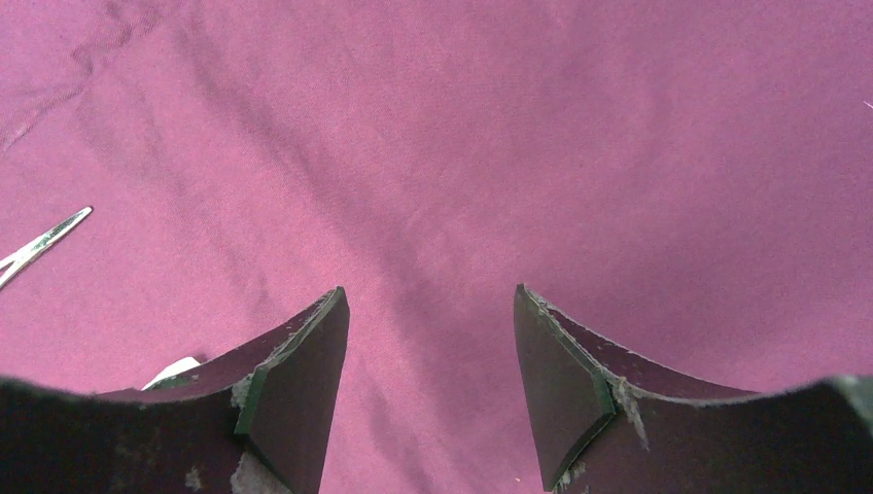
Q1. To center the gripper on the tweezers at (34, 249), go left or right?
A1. Left

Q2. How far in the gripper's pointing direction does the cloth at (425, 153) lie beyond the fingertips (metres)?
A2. About 0.071 m

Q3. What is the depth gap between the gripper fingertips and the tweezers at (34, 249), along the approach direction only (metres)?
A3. About 0.050 m

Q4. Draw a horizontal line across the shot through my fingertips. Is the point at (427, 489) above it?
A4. No

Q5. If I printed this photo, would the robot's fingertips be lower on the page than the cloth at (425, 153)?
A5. Yes

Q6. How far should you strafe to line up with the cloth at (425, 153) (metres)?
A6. 0.002 m to the left

